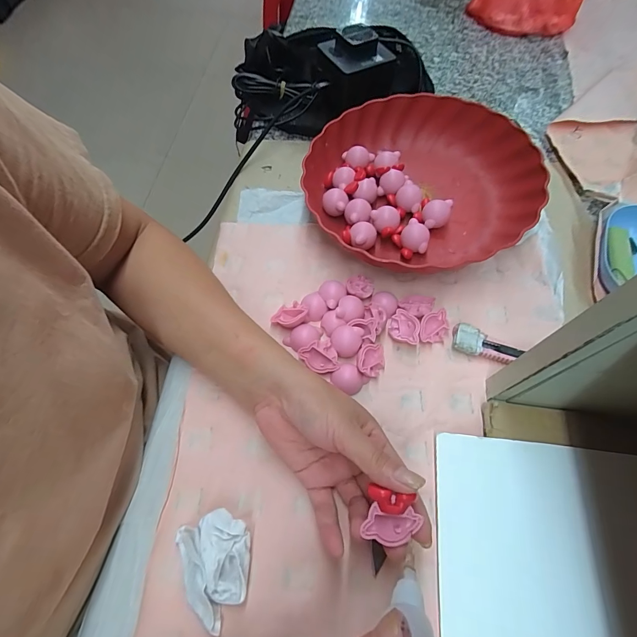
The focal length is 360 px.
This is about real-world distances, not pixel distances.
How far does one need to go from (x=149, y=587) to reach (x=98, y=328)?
18.6cm

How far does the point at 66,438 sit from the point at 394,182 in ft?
1.26

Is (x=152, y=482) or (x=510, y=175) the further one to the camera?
(x=510, y=175)

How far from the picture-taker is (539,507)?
29.7 cm

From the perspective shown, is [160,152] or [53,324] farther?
[160,152]

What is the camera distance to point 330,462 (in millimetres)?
270

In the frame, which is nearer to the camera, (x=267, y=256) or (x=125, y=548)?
(x=125, y=548)

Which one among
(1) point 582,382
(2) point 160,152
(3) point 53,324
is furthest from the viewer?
(2) point 160,152

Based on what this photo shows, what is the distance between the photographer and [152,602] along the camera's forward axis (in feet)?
0.81

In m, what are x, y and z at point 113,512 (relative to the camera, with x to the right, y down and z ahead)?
(-0.153, 0.145, 0.265)

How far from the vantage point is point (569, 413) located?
30.3 centimetres

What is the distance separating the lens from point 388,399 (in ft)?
1.04

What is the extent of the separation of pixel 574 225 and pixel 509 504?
329 mm

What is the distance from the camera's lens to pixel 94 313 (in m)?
0.24

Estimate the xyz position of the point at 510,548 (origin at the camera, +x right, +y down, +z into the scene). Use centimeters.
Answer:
(16.4, 19.6, 30.4)

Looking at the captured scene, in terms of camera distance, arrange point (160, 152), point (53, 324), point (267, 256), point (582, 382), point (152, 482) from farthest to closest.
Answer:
point (160, 152) > point (267, 256) > point (152, 482) > point (582, 382) > point (53, 324)

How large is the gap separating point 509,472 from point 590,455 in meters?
0.06

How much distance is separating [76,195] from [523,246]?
1.406 feet

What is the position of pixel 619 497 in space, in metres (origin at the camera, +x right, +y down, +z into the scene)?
(0.232, 0.138, 0.275)

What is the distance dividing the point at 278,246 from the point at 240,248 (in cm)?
4.1

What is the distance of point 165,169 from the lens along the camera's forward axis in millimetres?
688

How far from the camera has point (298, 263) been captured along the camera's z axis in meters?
0.38

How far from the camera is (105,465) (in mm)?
238
